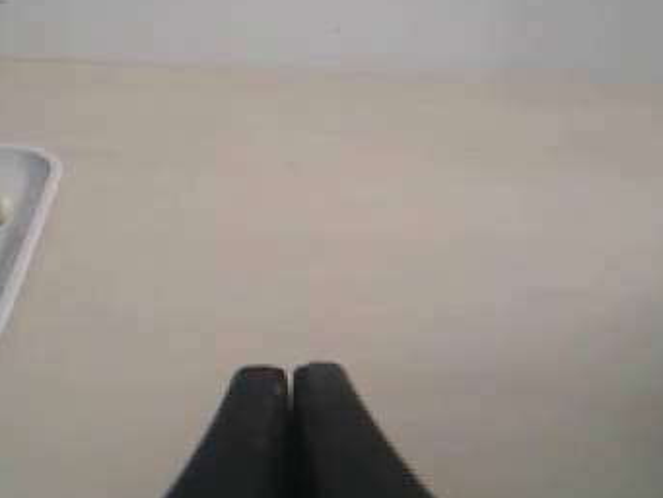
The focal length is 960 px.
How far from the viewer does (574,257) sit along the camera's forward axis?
523 mm

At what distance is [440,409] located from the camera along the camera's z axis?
41.1cm

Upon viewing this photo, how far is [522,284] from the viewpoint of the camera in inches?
19.52

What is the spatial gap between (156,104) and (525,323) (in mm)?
297

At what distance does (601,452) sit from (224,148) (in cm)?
29.1

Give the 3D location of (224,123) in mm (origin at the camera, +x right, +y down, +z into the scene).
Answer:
(-70, -81, 616)

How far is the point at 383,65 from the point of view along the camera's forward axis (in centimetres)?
71.8

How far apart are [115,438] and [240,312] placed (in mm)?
95

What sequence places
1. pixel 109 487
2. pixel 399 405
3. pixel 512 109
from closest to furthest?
pixel 109 487, pixel 399 405, pixel 512 109

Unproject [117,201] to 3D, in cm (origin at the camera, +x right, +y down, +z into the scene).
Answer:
(-11.8, -2.6, 52.1)

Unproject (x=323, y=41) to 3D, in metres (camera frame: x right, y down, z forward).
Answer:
(-0.006, -0.154, 0.703)

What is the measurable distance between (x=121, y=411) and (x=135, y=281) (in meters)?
0.089

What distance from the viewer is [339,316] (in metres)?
0.456

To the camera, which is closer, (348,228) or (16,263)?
(16,263)

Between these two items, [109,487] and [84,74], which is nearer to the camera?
[109,487]

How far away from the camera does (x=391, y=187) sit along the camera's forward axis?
0.566 meters

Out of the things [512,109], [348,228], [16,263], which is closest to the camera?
[16,263]

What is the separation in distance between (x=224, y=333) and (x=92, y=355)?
6.0 cm

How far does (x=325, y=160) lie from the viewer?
0.586 meters

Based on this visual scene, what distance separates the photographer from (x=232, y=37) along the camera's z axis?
0.693 metres

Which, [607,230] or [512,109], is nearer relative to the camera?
[607,230]

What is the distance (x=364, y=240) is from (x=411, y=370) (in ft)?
0.342

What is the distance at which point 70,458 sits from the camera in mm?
365
